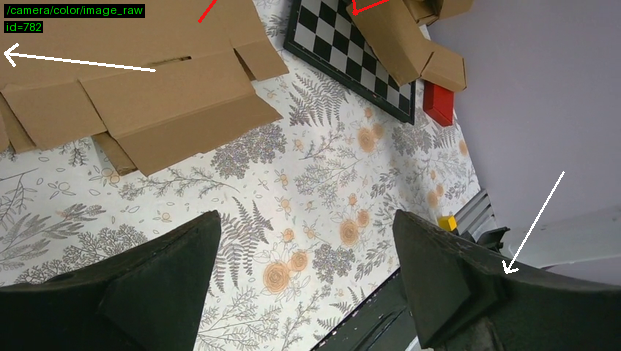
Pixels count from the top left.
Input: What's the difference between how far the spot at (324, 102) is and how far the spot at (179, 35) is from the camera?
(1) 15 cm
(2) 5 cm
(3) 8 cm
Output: 1
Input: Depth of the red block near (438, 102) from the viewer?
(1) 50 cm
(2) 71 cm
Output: 2
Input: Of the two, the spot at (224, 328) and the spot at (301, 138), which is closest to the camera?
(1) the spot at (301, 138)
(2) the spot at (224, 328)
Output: 2
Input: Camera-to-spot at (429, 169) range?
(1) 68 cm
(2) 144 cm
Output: 1
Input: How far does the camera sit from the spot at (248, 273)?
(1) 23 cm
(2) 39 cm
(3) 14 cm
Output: 2
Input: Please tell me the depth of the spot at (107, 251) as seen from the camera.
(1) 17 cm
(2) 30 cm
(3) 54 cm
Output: 2
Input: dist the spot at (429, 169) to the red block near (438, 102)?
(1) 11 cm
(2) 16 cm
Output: 2
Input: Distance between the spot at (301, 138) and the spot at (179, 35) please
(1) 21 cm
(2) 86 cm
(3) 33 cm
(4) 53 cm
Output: 1
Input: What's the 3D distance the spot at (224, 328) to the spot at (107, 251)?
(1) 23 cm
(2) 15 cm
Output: 2
